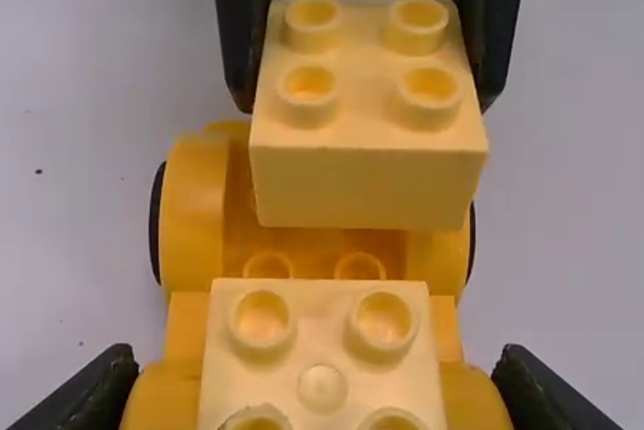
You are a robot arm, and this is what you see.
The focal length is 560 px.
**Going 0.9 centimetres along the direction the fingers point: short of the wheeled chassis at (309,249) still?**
yes

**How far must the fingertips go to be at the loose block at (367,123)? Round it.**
about 2 inches

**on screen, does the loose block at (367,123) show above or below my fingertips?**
above

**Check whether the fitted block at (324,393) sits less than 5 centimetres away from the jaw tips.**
yes

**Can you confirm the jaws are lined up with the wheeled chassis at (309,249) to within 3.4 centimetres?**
yes

